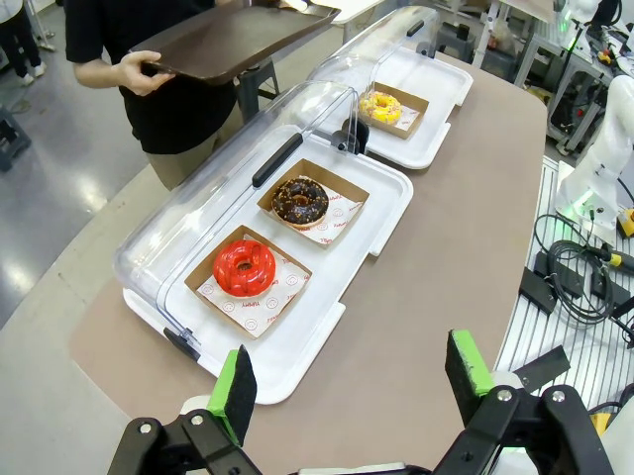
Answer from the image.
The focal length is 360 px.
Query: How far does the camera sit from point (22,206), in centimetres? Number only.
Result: 168.2
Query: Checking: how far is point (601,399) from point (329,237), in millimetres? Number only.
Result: 722
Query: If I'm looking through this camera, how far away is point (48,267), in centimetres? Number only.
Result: 148.9
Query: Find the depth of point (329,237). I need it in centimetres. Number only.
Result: 56.9
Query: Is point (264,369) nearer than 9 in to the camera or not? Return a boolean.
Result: False
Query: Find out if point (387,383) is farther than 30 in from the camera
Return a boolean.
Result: False
